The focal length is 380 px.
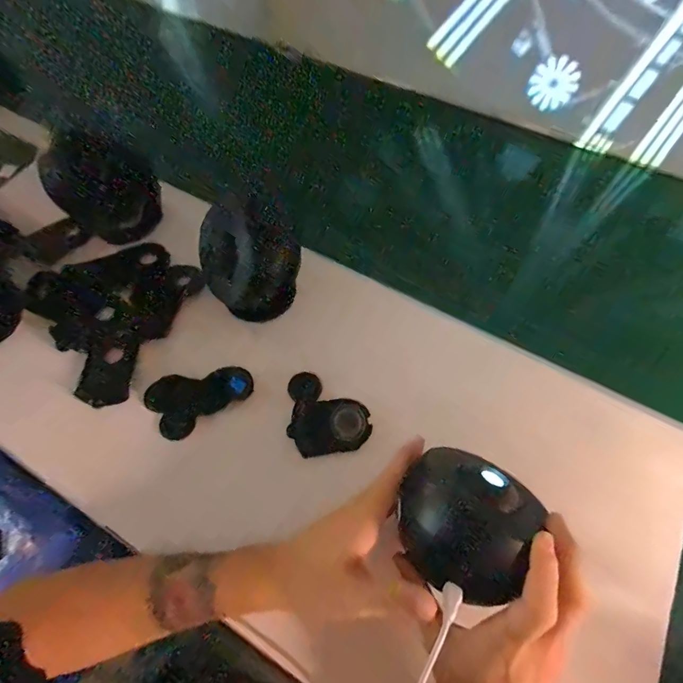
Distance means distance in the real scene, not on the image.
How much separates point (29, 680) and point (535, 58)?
93.2 cm

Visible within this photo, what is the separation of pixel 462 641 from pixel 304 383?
26.3 cm

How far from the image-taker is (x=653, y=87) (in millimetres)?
539

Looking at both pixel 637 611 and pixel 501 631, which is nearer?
pixel 501 631

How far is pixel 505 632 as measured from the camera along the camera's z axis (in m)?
0.245

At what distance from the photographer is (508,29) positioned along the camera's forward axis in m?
0.575

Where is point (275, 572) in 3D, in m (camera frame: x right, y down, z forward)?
(-0.052, 0.184, 0.300)

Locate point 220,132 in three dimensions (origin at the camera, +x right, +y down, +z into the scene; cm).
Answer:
(-11.7, -20.2, 36.5)

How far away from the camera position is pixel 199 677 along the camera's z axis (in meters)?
0.344

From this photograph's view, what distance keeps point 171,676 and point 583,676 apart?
378 millimetres

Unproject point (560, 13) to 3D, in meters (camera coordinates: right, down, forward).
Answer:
(0.320, -0.480, 0.553)

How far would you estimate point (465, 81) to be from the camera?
0.655 metres

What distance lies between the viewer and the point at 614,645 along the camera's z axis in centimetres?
35.0

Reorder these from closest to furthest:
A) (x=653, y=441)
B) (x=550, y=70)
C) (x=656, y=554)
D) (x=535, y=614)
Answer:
(x=535, y=614), (x=656, y=554), (x=653, y=441), (x=550, y=70)

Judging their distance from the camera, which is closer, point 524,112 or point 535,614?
point 535,614

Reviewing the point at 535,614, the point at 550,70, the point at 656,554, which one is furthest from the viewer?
the point at 550,70

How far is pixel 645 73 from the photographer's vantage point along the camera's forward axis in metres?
0.533

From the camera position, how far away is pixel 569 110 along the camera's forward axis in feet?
2.009

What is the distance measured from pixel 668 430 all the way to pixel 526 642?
0.328m

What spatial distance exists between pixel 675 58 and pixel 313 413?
0.666 metres

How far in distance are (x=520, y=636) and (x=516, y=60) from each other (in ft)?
2.445

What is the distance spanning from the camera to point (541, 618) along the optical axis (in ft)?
0.778

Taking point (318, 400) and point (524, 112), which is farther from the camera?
point (524, 112)
